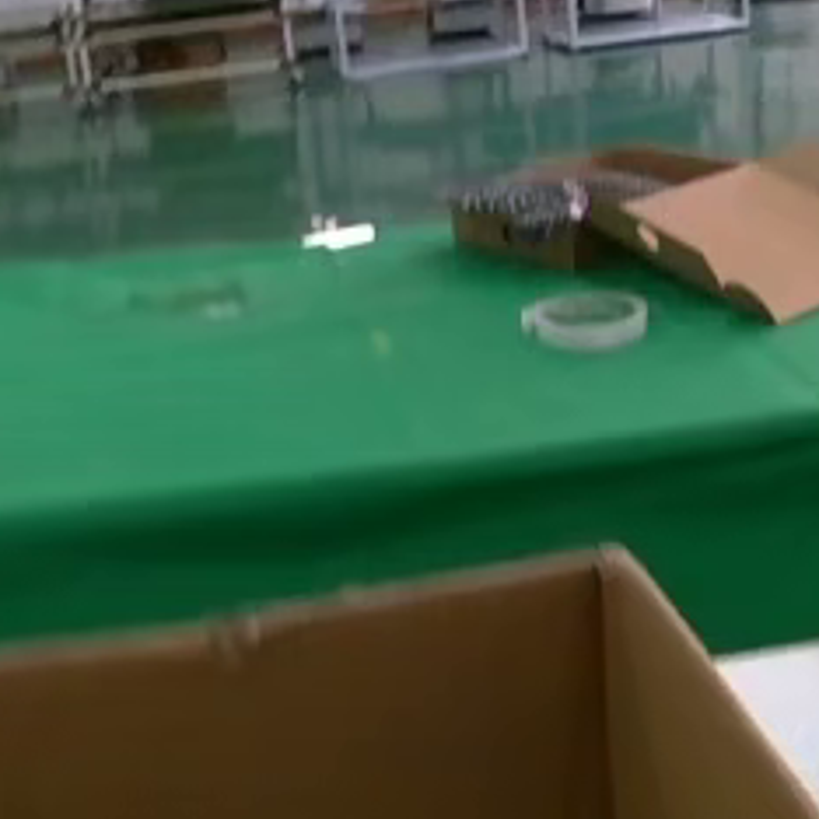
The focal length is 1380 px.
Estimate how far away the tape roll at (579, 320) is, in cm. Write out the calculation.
Actual size ~ 9.4 cm
Opposite edges: (523, 323), (645, 323)
Size in the image = 645 - 523 = 122 px
Distance from the camera = focal length * actual size / size in the image = 1380 * 9.4 / 122 = 106.3 cm
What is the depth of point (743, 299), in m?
1.06
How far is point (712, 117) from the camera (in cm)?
491.2
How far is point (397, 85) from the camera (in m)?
6.27
